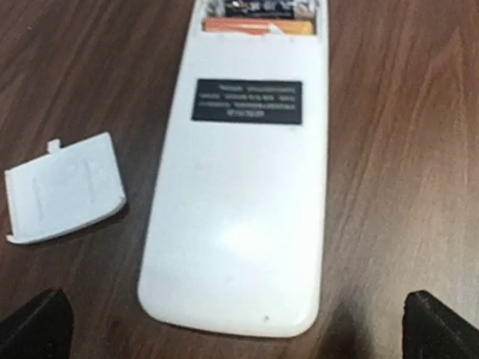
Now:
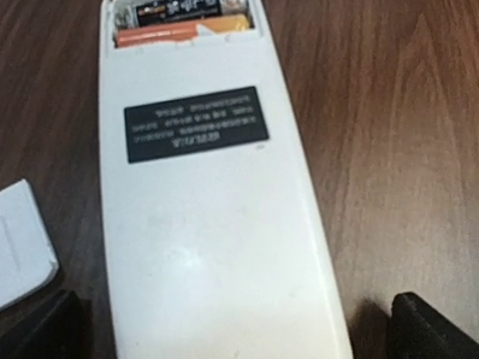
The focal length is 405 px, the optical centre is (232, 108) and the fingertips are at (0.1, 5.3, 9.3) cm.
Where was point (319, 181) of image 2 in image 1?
[342, 159]
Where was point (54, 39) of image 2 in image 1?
[140, 23]
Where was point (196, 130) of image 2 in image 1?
[248, 106]
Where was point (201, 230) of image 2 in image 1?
[230, 182]
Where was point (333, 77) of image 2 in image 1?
[369, 75]
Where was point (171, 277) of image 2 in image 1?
[198, 211]
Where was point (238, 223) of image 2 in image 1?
[260, 183]
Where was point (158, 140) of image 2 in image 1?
[216, 107]
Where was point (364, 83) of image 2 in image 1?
[394, 83]
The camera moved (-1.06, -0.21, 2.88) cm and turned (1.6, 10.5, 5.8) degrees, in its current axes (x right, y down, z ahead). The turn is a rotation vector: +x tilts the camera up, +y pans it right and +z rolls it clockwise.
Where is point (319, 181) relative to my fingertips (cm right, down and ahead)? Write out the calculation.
Match in image 1: (342, 159)
Lens distortion: small
Without the rotation = (342, 159) rotated by (-1.6, -10.5, -5.8) degrees = (271, 161)
Shift in x = 271 - 319 = -48 px
Pixels from centre = 271 - 232 = 39 px
Depth = (focal length · move right - pixels from centre · move ahead) / shift = (405 · (-1.06) - 39 · 2.88) / (-48) = (-429.3 - 112.32) / (-48) = -541.62 / (-48) = 11.3 cm
Right of the camera = (x - centre x) · depth / focal length = (319 - 232) · 11.3 / 405 = 2.4 cm
Down from the camera = (y - centre y) · depth / focal length = (181 - 108) · 11.3 / 405 = 2.0 cm
Offset = (right, down, depth) - fingertips = (2.4, 2.0, 11.3) - (0.1, 5.3, 9.3) = (2.3, -3.3, 2.0) cm
Between the fingers? no
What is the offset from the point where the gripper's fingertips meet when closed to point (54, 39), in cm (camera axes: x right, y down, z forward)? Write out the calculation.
Match in image 1: (140, 23)
Lens distortion: too large to triangulate
Estimated depth ≈ 14.3 cm
Right of the camera ≈ -6.8 cm
Down from the camera ≈ -2.6 cm
Offset = (right, down, depth) - fingertips = (-6.8, -2.6, 14.3) - (0.1, 5.3, 9.3) = (-6.9, -7.9, 5.0) cm
Between the fingers? no
